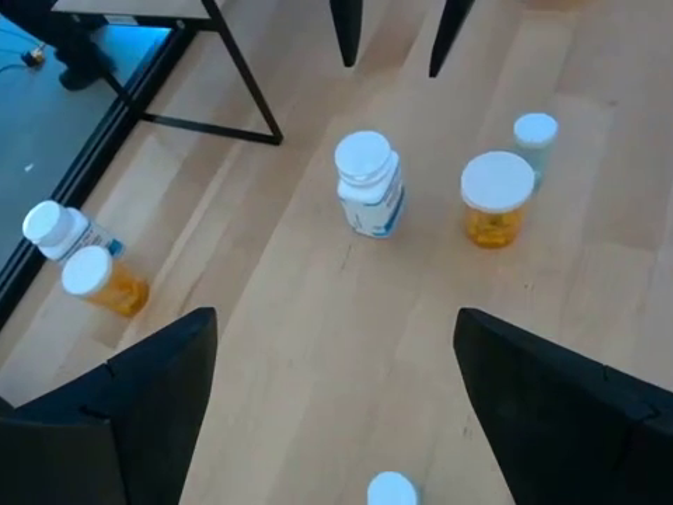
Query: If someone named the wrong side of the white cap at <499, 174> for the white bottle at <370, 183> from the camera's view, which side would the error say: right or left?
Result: Right.
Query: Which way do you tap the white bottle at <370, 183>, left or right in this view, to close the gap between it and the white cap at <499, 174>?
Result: Right.
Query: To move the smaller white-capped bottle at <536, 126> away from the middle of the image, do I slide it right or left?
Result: Right.
